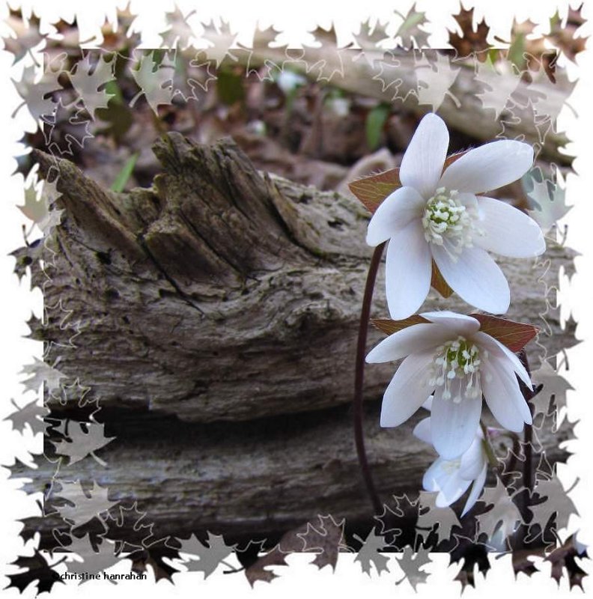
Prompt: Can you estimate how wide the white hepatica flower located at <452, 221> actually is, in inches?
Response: 0.9 inches

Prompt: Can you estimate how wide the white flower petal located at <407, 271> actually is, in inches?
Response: 0.2 inches

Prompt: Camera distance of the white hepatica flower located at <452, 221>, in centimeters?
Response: 12.0 centimeters

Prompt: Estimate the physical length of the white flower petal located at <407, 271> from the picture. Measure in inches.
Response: 0.5 inches

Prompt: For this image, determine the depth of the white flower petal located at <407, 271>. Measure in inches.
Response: 4.7 inches

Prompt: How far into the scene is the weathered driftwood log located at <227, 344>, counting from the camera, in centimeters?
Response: 13.9 centimeters

